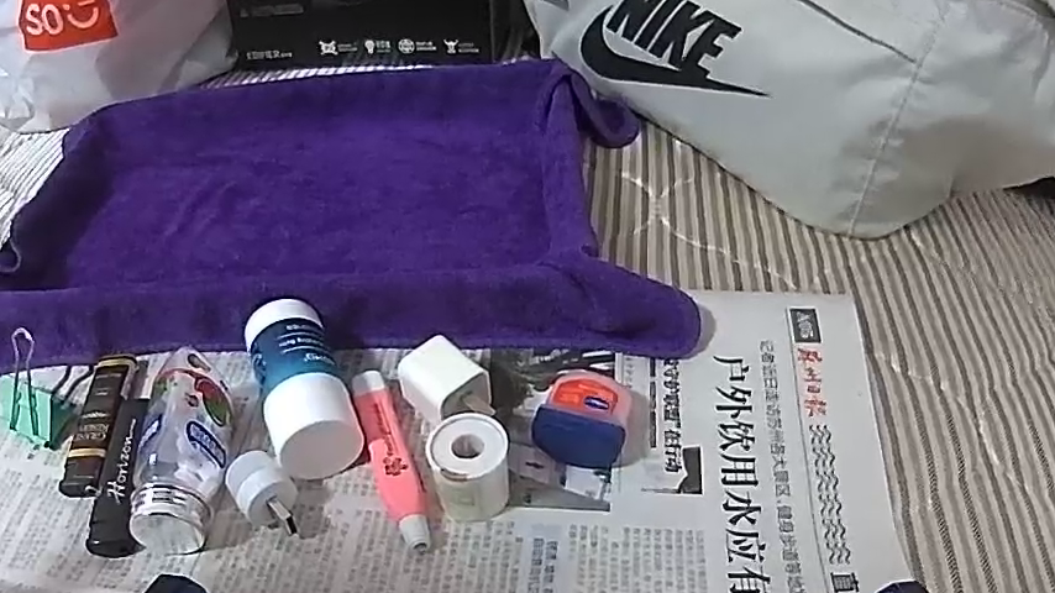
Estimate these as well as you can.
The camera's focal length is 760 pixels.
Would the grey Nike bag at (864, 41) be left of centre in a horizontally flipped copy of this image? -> yes
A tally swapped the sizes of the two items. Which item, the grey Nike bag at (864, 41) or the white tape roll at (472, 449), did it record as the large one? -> the white tape roll
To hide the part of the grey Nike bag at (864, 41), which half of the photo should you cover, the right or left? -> right
